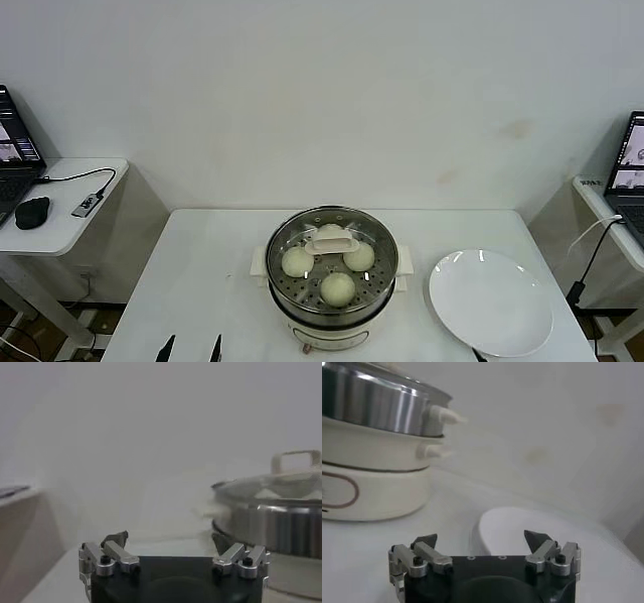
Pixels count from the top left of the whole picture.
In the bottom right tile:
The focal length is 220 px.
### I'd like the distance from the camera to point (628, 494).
Around 69.7 centimetres

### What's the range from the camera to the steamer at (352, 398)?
Around 25.1 centimetres

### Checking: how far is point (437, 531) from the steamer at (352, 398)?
Around 23.8 centimetres

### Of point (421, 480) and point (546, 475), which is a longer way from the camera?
Point (546, 475)

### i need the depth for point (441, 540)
Around 35.4 centimetres

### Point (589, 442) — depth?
Around 67.9 centimetres

